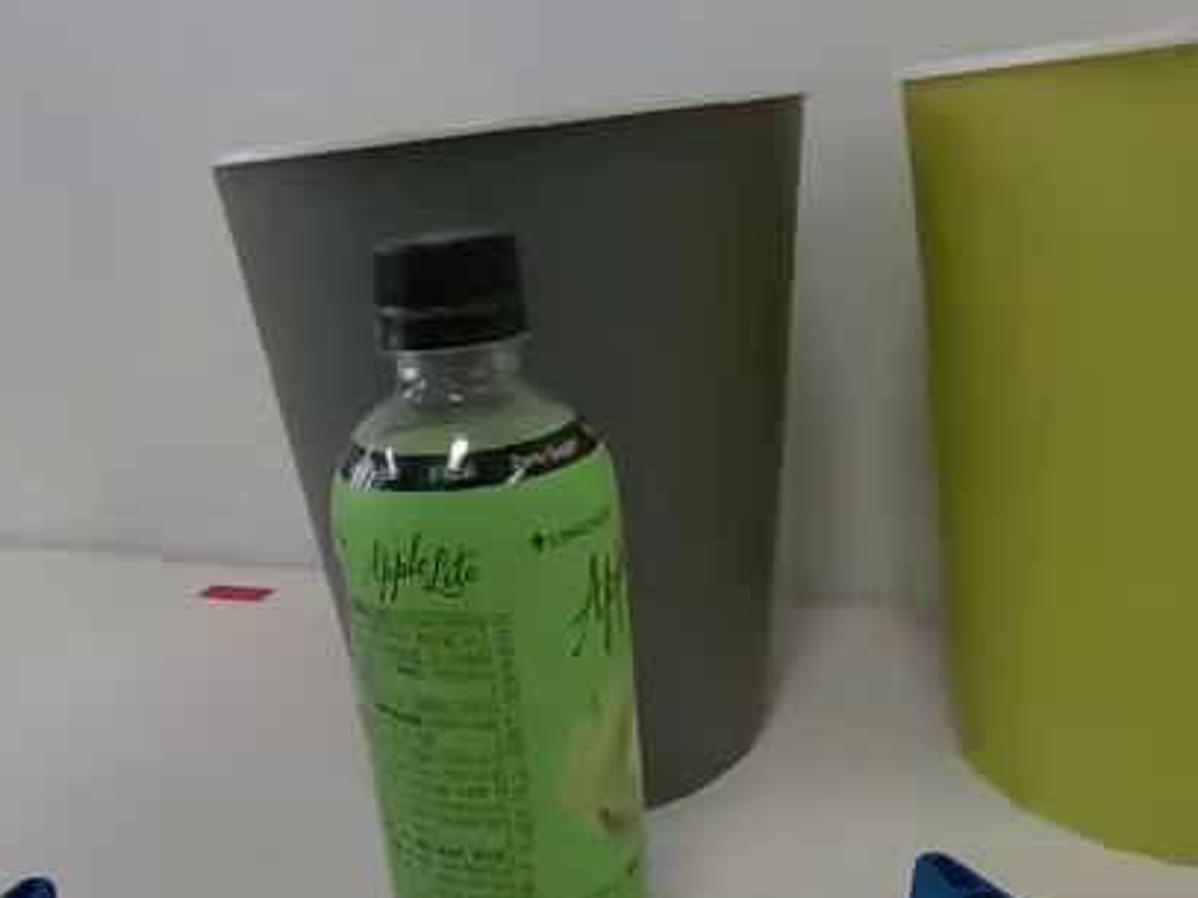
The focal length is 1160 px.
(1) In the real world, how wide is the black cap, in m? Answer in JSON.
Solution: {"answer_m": 0.029}
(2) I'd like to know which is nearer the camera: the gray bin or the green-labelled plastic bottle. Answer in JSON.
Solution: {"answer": "green-labelled plastic bottle"}
